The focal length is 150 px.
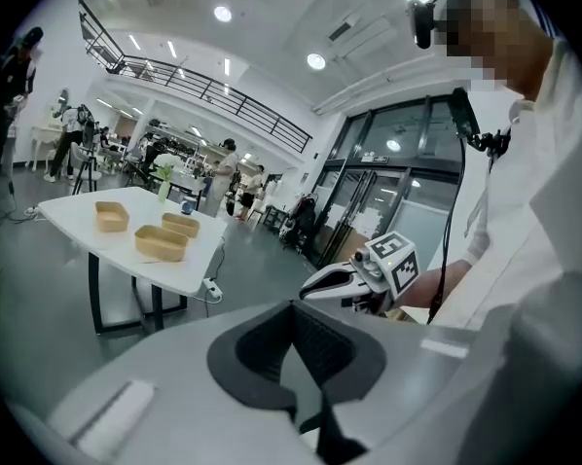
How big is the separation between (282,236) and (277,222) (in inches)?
32.53

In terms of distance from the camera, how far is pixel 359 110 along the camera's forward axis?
3.203 metres

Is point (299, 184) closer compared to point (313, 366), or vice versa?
point (313, 366)

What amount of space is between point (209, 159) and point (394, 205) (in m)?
5.202

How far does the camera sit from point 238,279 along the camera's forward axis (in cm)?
163.7

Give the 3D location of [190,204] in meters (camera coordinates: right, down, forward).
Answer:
(-0.560, -0.153, 0.719)

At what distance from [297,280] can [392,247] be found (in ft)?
7.311

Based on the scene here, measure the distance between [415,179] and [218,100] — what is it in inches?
204.50

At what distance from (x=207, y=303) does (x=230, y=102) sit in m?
5.101

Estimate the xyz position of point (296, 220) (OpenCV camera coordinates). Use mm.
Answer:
(124, -286, 3420)

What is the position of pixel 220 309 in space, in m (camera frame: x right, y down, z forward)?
(-0.605, 0.666, 1.113)

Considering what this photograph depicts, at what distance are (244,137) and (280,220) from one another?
9.033 feet

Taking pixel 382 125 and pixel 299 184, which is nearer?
pixel 382 125

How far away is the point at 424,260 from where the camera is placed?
5.052 ft

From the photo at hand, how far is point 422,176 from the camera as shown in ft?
5.849

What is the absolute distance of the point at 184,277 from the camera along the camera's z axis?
1.119ft

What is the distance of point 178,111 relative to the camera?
2.875m

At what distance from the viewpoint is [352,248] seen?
2.601 m

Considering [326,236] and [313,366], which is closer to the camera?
[313,366]

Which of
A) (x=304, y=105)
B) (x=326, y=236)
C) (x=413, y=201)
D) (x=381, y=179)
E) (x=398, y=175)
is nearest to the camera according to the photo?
(x=413, y=201)

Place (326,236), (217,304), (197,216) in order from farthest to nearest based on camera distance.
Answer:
(326,236) > (217,304) > (197,216)

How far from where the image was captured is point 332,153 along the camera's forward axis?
12.895 ft

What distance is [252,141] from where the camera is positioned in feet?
12.885
